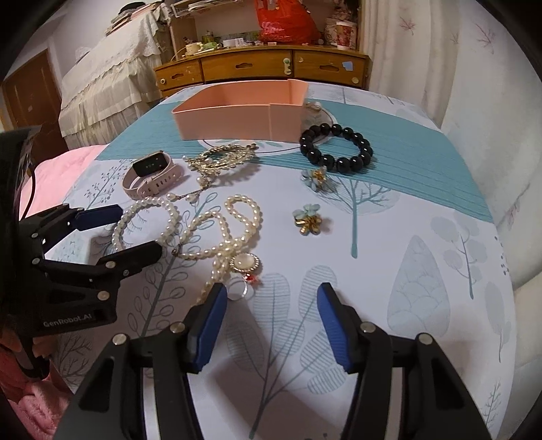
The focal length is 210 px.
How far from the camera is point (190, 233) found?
0.527ft

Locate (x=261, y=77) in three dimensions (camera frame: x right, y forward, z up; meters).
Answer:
(-0.052, 0.823, 0.783)

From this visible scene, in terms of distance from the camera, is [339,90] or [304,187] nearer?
[304,187]

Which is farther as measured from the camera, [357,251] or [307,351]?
[357,251]

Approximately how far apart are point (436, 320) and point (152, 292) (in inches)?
8.31

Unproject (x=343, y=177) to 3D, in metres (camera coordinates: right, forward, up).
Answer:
(0.069, 0.189, 0.054)

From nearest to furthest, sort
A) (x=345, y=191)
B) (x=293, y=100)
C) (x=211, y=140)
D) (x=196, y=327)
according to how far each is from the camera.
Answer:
(x=196, y=327) < (x=345, y=191) < (x=211, y=140) < (x=293, y=100)

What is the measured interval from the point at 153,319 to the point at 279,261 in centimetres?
10.0

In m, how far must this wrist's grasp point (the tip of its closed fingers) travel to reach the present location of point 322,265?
0.04

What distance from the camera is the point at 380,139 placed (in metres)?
0.23

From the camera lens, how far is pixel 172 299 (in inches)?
5.08

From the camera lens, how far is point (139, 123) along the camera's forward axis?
0.34 m

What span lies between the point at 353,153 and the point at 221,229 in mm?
169

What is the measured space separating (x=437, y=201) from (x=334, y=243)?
13.9 cm

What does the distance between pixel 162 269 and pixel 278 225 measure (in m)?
0.10

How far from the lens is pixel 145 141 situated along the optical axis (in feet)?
0.90

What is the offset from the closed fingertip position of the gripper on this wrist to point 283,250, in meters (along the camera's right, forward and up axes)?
(0.007, 0.018, 0.024)

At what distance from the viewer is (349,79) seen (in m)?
0.73

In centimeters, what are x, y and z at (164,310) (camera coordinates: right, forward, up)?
(-7.6, 12.4, -5.4)

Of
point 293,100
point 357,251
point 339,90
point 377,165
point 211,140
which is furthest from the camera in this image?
point 339,90

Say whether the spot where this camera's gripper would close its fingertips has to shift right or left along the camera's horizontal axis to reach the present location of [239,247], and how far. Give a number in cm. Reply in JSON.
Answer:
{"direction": "left", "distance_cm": 2.4}

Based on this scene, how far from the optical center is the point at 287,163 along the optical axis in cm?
20.4

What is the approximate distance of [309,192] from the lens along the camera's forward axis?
179mm

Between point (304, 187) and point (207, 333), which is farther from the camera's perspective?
point (304, 187)

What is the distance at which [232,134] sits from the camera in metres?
0.24

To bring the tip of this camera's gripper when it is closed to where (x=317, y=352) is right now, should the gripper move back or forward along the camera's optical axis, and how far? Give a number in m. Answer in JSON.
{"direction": "back", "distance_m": 0.023}

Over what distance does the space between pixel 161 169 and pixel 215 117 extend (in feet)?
0.30
